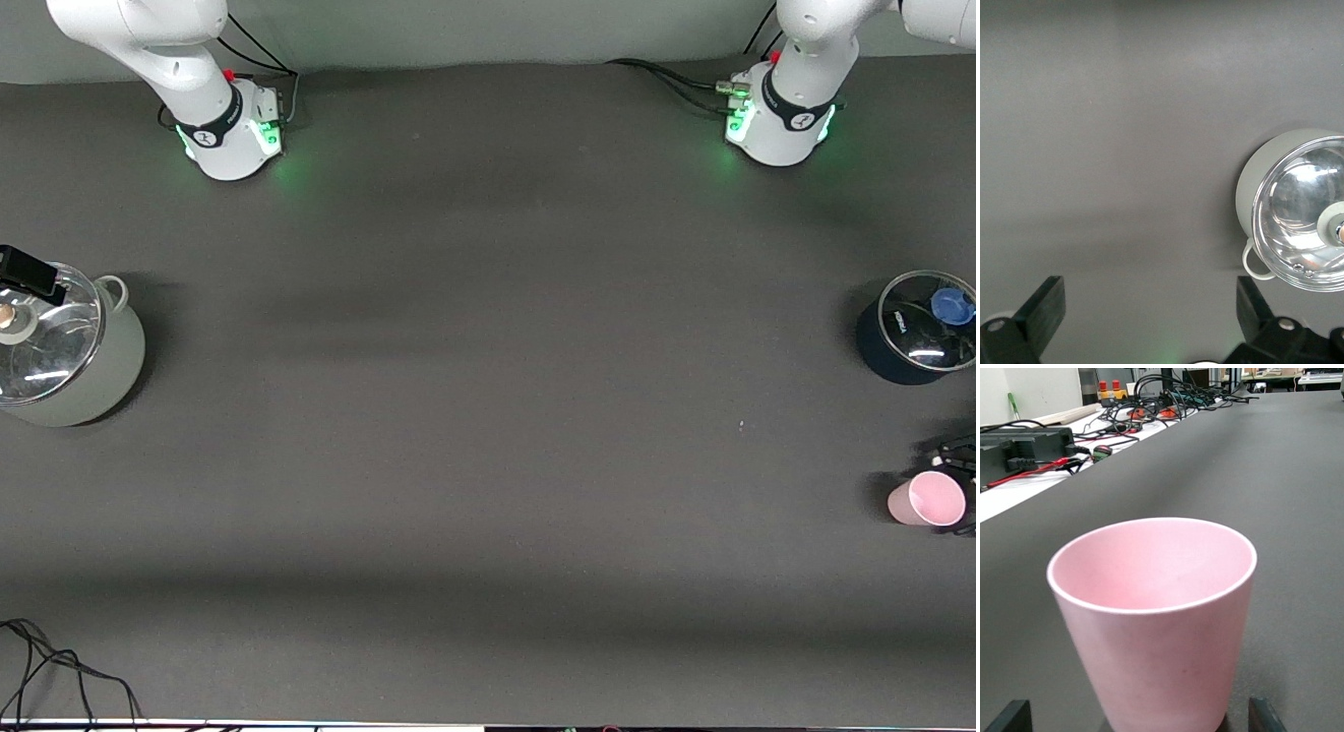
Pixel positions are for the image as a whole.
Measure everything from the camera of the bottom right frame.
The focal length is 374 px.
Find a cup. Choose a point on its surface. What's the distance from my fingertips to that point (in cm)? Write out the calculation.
Where the fingertips would meet: at (1142, 724), depth ≈ 16.4 cm
Cup: at (1155, 627), depth ≈ 11.1 cm
Forward = object depth - fingertip depth = 11.1 - 16.4 = -5.3 cm
Right of the fingertips ≈ 0.7 cm
Down from the fingertips ≈ -4.9 cm
Distance = √(forward² + right² + down²) = √((-5.3)² + 0.7² + (-4.9)²) = 7.3 cm
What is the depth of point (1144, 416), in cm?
122.6
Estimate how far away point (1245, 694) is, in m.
0.18
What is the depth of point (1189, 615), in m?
0.11
